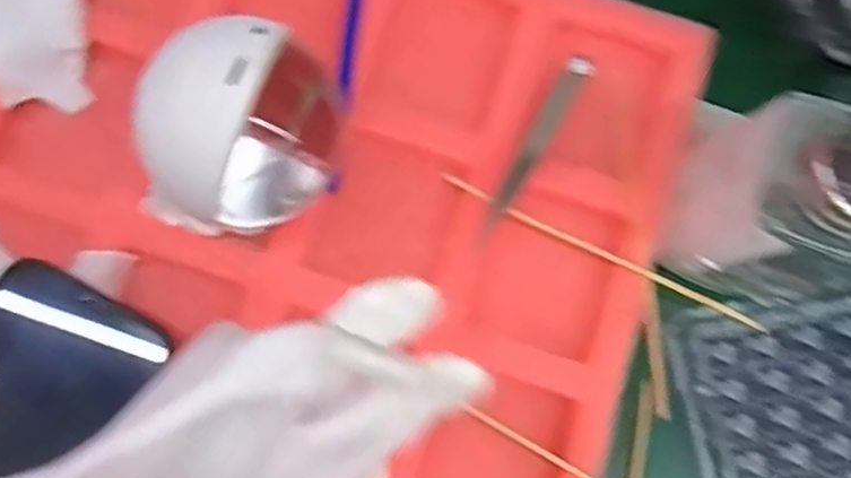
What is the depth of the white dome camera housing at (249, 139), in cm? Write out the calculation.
Edge pixels: (235, 15), (235, 234)
Real span across the view ≈ 8.0 cm
Apparent span = 234 − 15 = 219 px
Focal length ≈ 770 px
Depth = focal length × real span / apparent span = 770 × 8.0 / 219 = 28.1 cm
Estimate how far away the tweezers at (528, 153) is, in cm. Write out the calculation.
Edge pixels: (587, 59), (476, 247)
Real span across the view ≈ 9.1 cm
Apparent span = √((587 − 476)² + (247 − 59)²) = 218 px
Depth = focal length × real span / apparent span = 770 × 9.1 / 218 = 32.1 cm
